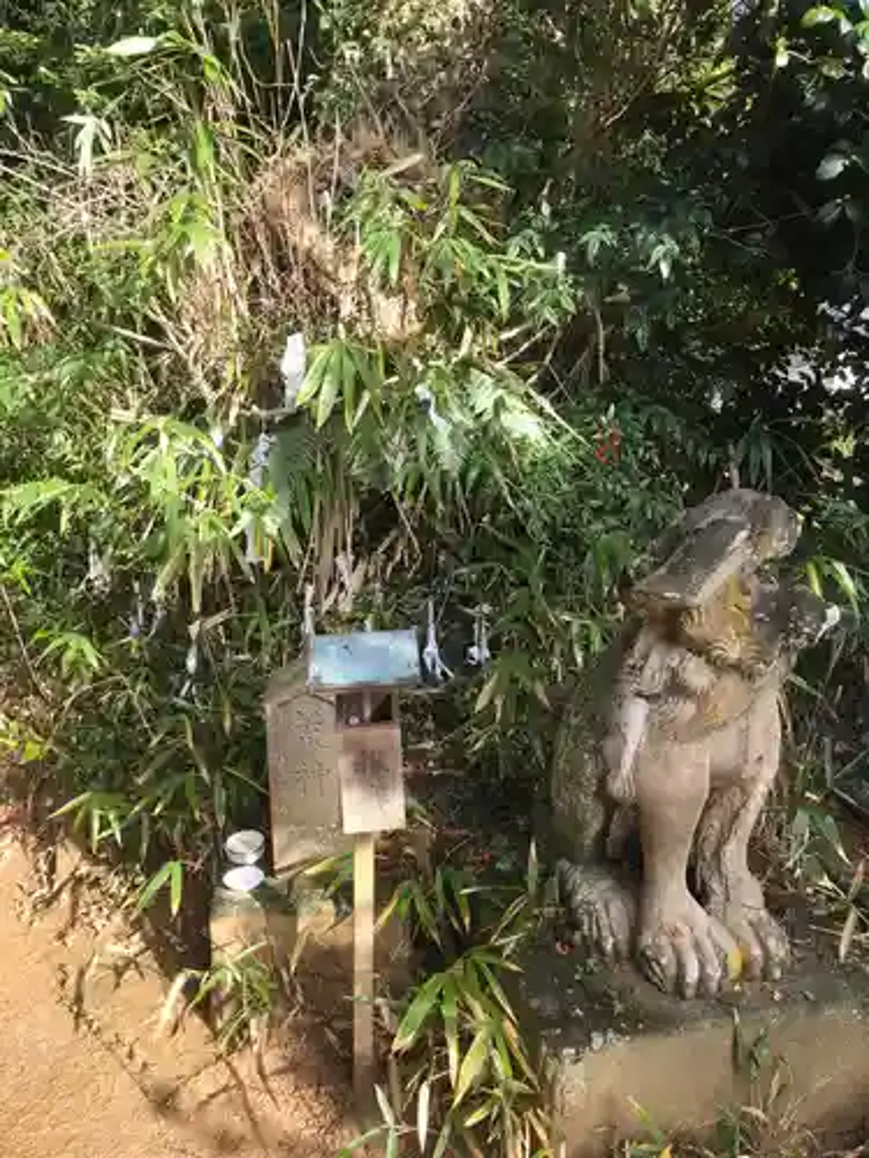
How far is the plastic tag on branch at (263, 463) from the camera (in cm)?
295.9
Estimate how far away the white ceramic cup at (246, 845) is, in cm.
288.9
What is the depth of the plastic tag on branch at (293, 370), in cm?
280.7
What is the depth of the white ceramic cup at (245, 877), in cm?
281.1
